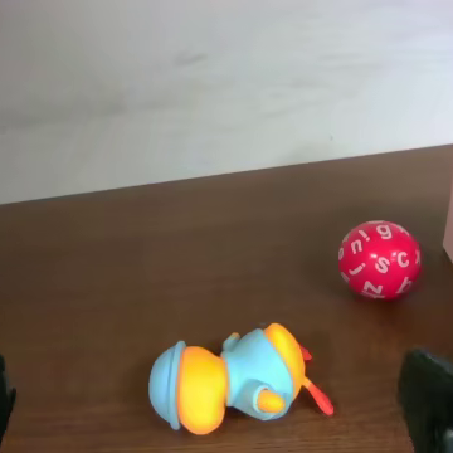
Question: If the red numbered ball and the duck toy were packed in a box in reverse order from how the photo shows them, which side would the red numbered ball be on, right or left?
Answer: Left

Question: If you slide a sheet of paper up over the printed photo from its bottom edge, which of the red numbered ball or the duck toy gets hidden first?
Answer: The duck toy

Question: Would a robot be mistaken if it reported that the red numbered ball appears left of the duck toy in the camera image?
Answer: Yes

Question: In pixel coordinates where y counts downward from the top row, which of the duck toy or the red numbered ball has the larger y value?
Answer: The duck toy

